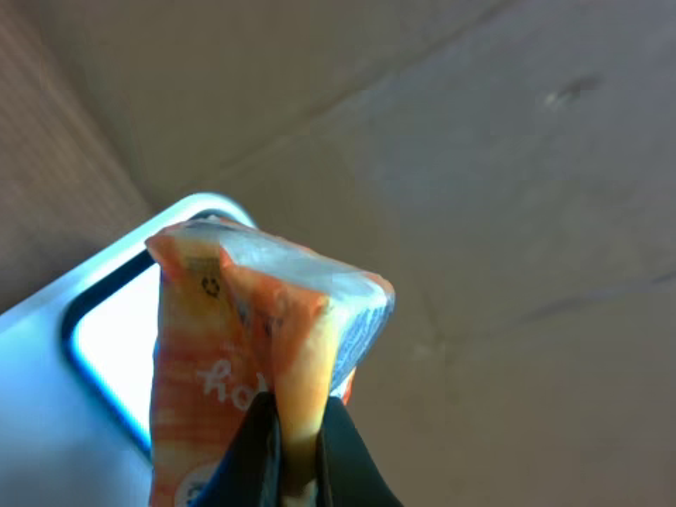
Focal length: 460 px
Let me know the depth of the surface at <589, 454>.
26.5 cm

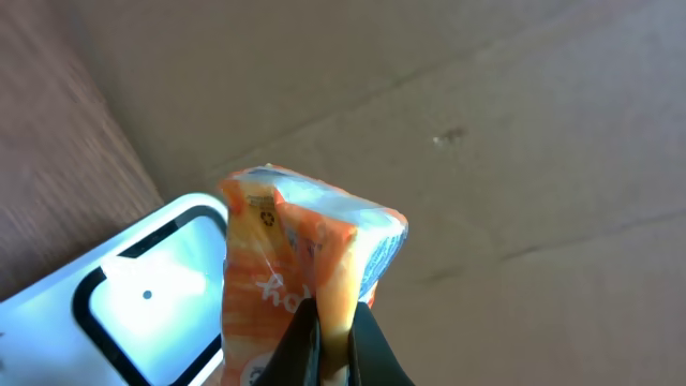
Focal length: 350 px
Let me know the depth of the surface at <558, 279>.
24.2 cm

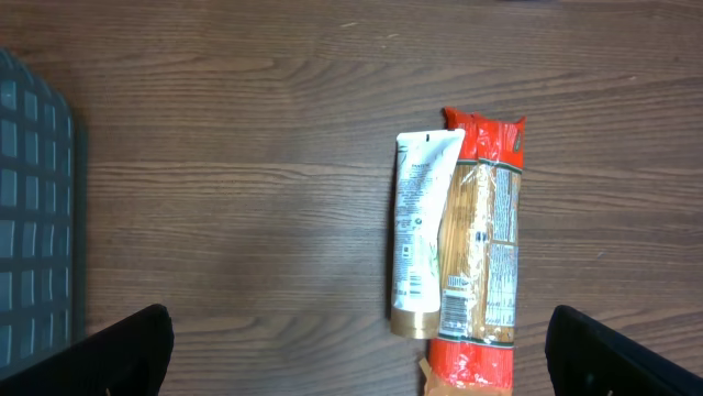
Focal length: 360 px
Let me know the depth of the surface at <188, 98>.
39.0 cm

